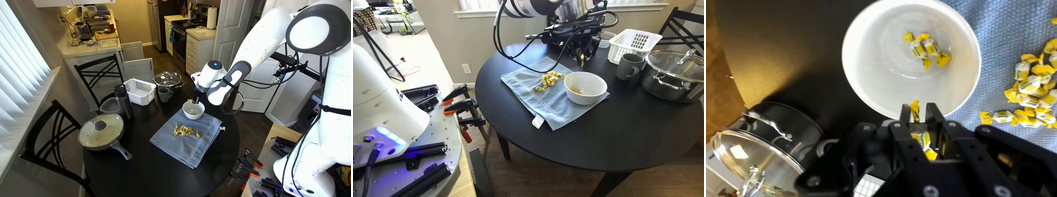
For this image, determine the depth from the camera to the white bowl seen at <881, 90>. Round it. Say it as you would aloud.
thirty centimetres
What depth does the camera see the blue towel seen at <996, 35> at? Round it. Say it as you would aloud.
twenty-five centimetres
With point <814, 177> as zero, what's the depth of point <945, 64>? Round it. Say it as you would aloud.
twenty centimetres
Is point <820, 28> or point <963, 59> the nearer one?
point <963, 59>
